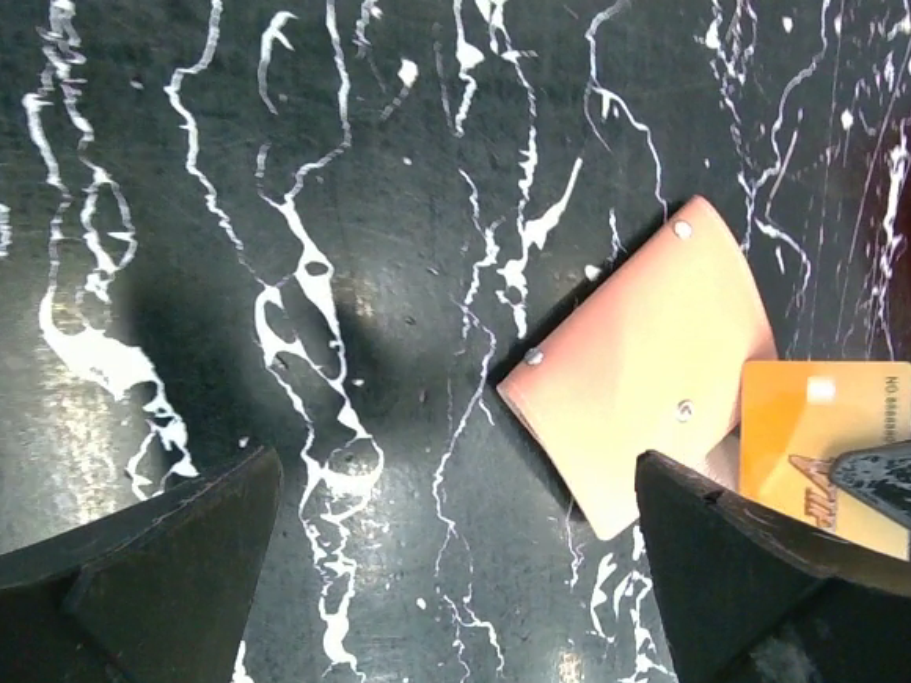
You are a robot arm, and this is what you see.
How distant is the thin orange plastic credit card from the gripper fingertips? Estimated at 0.147 metres.
